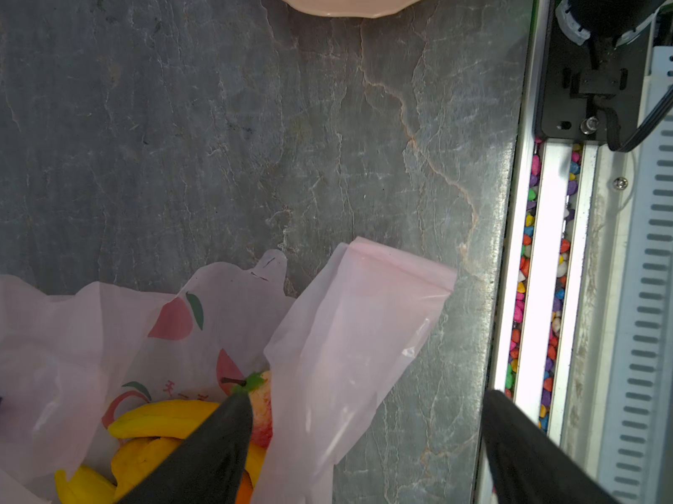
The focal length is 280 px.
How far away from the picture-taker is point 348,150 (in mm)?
258

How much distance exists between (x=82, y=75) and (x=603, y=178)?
51.3 centimetres

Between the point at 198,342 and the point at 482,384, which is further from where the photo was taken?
the point at 198,342

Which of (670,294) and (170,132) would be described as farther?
(170,132)

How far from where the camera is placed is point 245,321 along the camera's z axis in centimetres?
28.8

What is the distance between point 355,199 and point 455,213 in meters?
0.089

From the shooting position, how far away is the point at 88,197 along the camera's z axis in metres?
0.328

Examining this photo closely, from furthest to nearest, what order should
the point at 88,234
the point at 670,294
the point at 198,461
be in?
the point at 88,234 > the point at 670,294 > the point at 198,461

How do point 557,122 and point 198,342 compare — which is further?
point 198,342

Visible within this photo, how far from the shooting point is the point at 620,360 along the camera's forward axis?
0.212 metres

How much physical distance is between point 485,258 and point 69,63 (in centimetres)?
46.6

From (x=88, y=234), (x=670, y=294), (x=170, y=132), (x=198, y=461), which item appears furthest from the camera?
(x=88, y=234)

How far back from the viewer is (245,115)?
281 mm

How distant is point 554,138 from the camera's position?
0.698ft

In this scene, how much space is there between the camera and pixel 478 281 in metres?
0.235

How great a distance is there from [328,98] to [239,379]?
0.266 m

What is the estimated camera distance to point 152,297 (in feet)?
1.027

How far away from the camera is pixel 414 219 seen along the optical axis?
0.245m

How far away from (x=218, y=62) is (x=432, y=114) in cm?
21.3

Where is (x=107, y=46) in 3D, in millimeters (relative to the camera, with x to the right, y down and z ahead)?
(-238, -202, 316)

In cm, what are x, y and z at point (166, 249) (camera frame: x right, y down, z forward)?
(-17.2, -0.3, 30.7)

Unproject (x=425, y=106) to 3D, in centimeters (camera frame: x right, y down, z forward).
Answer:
(7.8, -11.9, 24.0)

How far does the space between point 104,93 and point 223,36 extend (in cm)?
14.4
